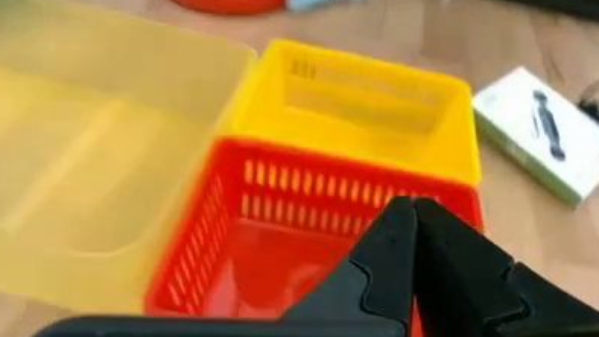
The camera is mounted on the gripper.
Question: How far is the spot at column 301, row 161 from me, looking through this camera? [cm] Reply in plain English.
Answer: The spot at column 301, row 161 appears at a camera distance of 28.7 centimetres.

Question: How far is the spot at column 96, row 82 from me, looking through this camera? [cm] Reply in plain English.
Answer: The spot at column 96, row 82 appears at a camera distance of 38.4 centimetres.

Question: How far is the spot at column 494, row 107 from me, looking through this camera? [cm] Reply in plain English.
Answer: The spot at column 494, row 107 appears at a camera distance of 39.2 centimetres.

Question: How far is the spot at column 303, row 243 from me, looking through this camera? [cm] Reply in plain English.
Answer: The spot at column 303, row 243 appears at a camera distance of 30.7 centimetres.

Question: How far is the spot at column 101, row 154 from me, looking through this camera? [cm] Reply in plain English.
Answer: The spot at column 101, row 154 appears at a camera distance of 34.0 centimetres.

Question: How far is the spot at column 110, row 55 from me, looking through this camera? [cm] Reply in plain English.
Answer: The spot at column 110, row 55 appears at a camera distance of 36.8 centimetres.

